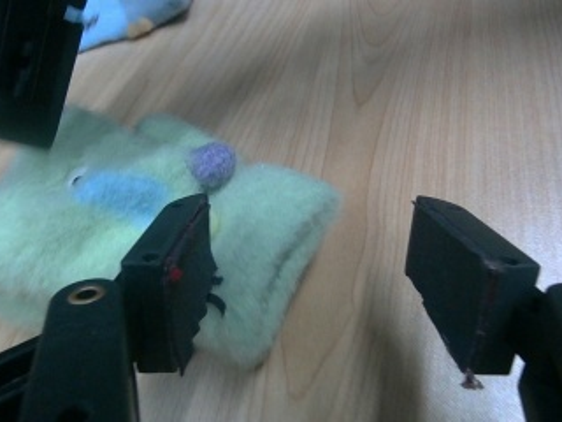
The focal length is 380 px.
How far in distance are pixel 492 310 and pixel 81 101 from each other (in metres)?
0.242

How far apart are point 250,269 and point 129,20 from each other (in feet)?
0.739

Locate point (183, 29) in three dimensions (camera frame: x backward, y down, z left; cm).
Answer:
(-25.5, -12.2, 6.6)

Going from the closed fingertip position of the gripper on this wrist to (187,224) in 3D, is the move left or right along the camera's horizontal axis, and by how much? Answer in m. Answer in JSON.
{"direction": "left", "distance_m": 0.029}

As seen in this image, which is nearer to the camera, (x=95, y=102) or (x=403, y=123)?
(x=403, y=123)

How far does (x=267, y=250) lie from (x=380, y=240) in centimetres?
4.4

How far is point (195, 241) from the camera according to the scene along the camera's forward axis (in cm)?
8.5

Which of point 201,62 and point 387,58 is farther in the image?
point 201,62

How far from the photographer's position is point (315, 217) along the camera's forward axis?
138mm

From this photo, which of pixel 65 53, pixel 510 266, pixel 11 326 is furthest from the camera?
pixel 11 326

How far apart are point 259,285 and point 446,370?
60 millimetres

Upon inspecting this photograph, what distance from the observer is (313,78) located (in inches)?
7.78

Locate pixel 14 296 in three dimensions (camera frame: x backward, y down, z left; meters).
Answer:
(-0.120, 0.027, 0.085)

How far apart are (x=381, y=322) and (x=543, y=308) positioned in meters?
0.060

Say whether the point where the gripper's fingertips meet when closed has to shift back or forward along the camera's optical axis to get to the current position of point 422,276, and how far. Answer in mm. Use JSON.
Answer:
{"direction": "back", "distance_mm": 21}

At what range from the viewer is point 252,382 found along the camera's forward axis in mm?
118

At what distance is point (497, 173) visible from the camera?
5.68 inches

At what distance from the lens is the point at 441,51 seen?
0.190m

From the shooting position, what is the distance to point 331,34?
8.54 inches

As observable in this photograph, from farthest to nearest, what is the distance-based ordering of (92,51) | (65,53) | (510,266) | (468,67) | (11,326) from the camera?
(92,51) > (468,67) > (11,326) > (65,53) > (510,266)

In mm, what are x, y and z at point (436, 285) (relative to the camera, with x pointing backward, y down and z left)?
(-86, 17, -35)

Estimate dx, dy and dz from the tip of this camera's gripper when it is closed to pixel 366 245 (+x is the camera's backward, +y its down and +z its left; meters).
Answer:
(-0.024, 0.005, -0.023)

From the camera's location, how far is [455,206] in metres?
0.092

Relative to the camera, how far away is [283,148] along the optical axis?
17.3 centimetres

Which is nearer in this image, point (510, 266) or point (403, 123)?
point (510, 266)

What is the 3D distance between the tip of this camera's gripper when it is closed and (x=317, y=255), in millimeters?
27

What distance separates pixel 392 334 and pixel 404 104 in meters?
0.105
